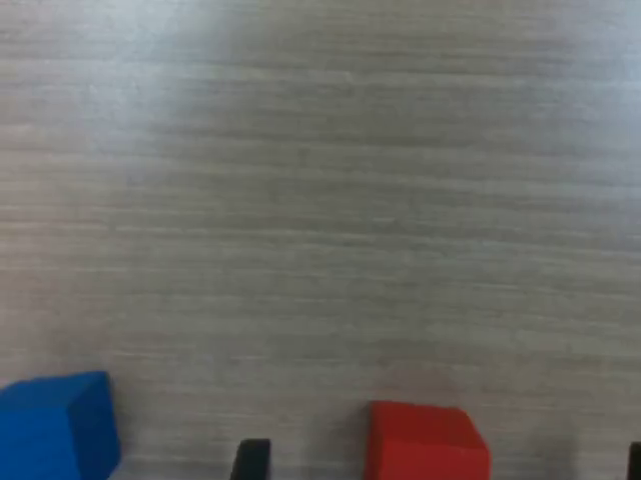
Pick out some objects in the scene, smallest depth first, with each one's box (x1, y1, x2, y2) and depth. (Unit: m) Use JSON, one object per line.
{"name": "blue cube", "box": [0, 372, 120, 480], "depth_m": 0.138}
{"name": "red cube", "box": [365, 402, 491, 480], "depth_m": 0.139}

